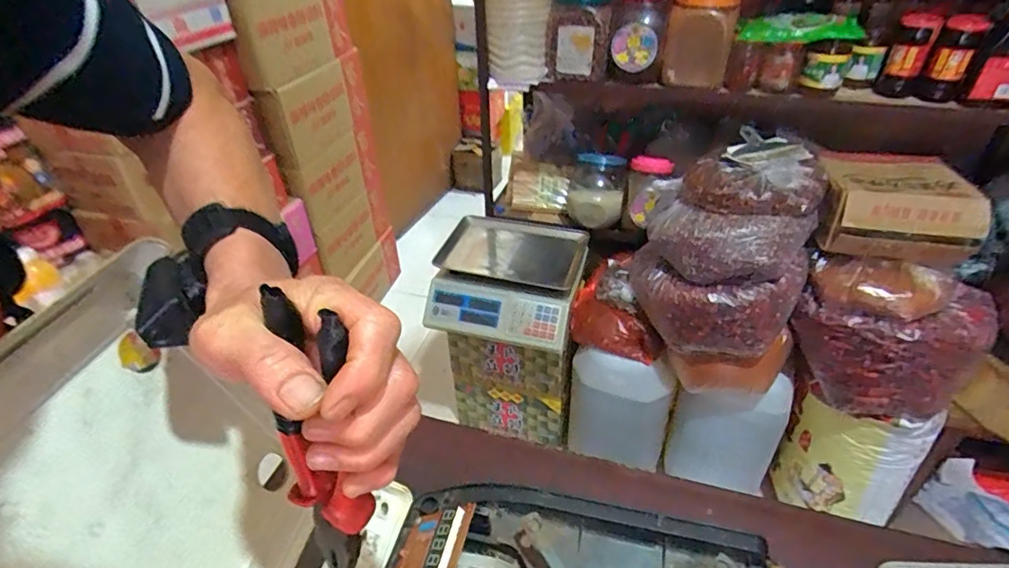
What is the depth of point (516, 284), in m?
1.215
